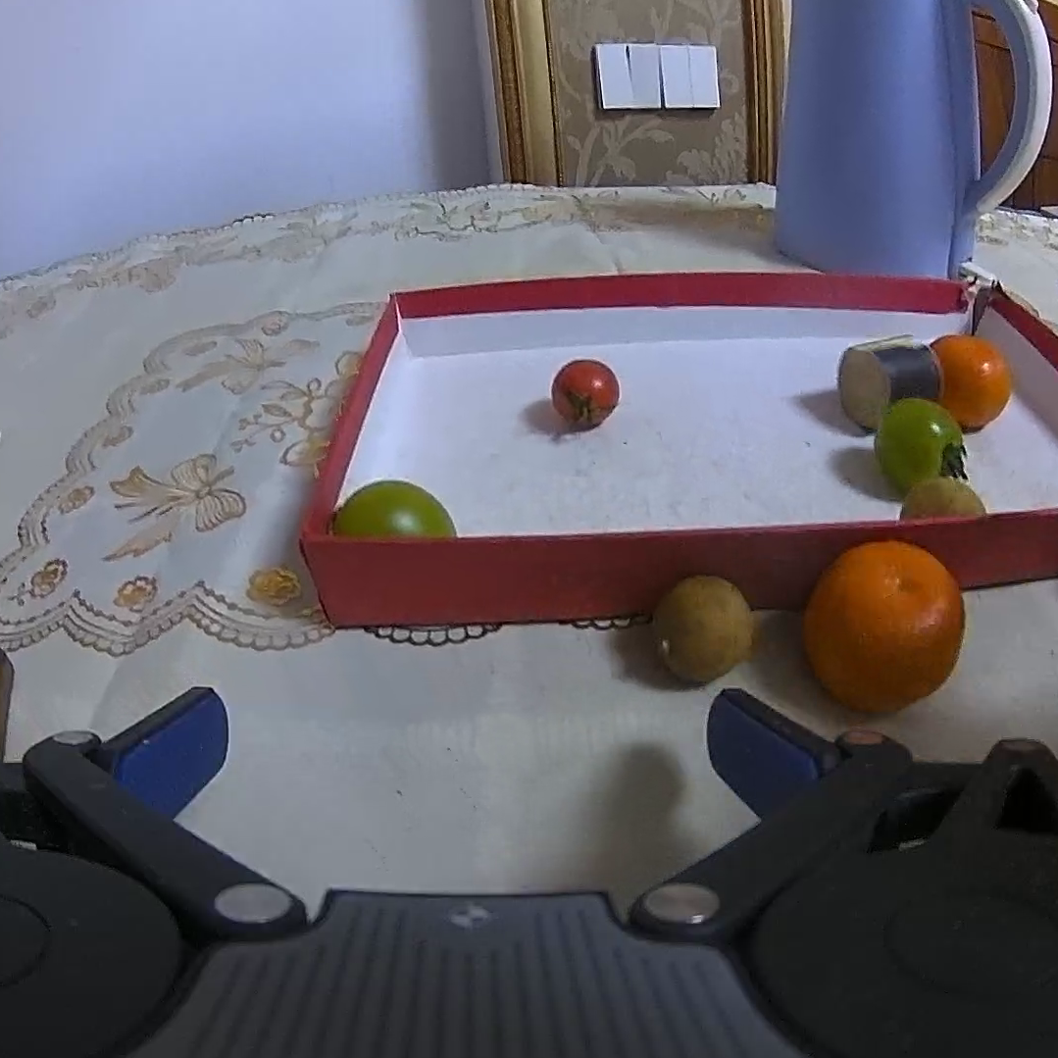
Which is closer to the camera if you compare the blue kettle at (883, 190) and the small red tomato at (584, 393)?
the small red tomato

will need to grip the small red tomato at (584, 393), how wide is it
0.026 m

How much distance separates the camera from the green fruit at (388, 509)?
0.203 m

